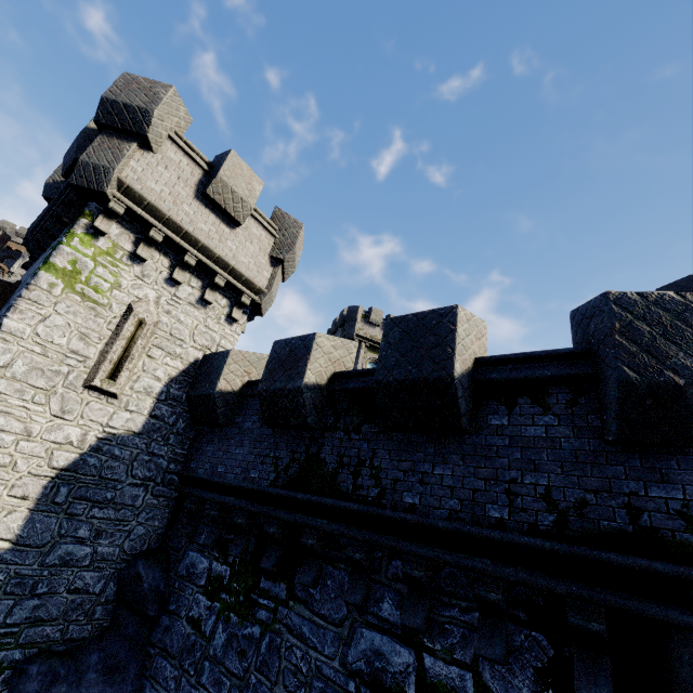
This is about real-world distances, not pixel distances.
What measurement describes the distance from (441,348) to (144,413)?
292 inches

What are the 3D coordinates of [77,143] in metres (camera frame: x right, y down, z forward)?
(-7.55, -5.70, 9.73)

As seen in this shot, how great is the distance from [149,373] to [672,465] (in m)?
9.88

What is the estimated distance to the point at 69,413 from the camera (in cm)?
740

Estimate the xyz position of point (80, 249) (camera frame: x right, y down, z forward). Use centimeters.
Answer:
(-607, -221, 792)

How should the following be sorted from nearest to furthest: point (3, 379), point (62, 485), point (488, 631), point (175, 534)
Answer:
1. point (488, 631)
2. point (3, 379)
3. point (62, 485)
4. point (175, 534)

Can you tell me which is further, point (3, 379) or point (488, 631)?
point (3, 379)

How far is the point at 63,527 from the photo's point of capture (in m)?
7.09

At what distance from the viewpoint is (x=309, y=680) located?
5.26 m

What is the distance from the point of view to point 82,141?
981cm

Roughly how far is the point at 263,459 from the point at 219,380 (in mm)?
2434

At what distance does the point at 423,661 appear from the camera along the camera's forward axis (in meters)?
4.55

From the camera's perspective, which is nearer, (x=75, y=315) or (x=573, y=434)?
(x=573, y=434)

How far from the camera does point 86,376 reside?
7707 millimetres

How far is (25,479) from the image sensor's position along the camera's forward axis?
673cm

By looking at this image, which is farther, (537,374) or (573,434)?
(537,374)

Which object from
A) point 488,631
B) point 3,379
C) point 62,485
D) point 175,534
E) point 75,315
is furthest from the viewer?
point 175,534

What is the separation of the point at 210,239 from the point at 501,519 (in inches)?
384

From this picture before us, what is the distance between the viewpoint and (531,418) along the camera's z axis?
4.71 meters

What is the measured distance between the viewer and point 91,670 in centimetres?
689

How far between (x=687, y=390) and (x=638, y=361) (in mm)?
504

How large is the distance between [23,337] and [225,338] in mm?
4617

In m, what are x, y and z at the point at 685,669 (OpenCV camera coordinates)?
(3.12, 2.97, 3.18)
